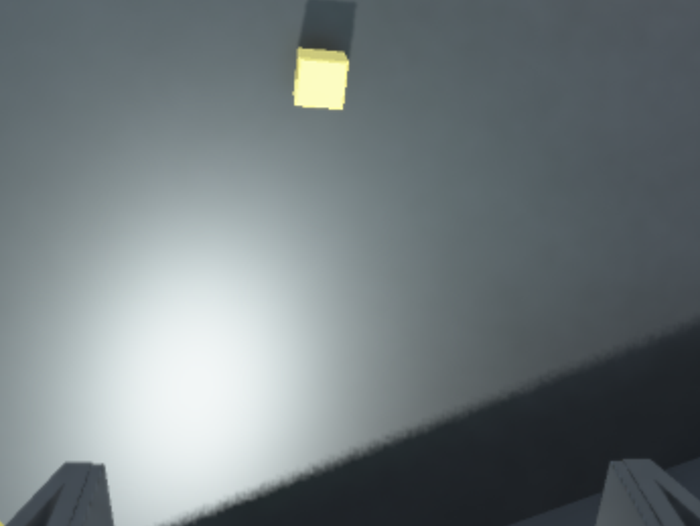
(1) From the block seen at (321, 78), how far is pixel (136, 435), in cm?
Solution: 30.3 cm.
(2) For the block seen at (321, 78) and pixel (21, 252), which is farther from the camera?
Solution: Pixel (21, 252).
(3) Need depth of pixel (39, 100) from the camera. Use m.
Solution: 0.388 m.
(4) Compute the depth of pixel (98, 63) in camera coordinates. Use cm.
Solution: 38.2 cm.
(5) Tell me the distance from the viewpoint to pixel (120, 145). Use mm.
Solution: 406 mm.
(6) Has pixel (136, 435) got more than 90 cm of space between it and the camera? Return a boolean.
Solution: False
